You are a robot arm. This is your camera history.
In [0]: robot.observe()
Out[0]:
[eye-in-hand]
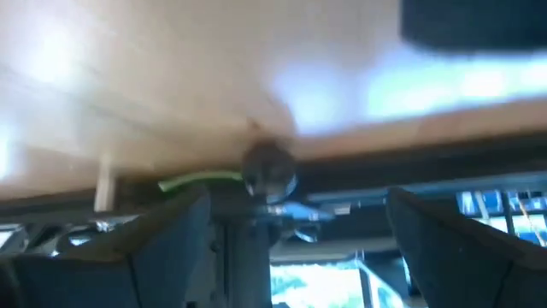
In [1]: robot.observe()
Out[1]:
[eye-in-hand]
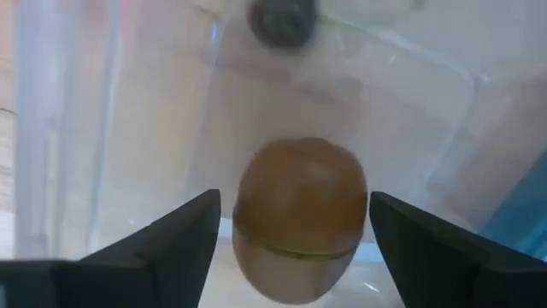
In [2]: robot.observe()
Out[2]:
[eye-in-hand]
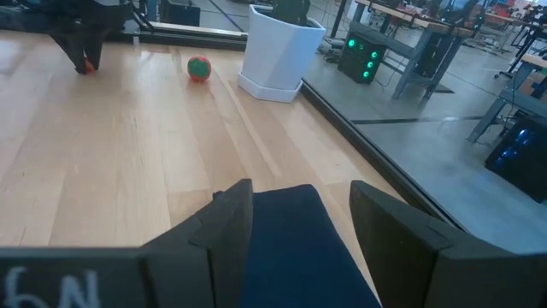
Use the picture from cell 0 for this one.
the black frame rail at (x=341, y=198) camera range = 14.7 cm
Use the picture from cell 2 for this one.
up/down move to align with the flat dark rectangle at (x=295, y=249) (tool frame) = 11.4 cm down
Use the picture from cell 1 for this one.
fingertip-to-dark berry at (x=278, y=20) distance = 7.3 cm
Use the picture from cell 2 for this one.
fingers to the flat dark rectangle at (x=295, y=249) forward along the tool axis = 10.9 cm
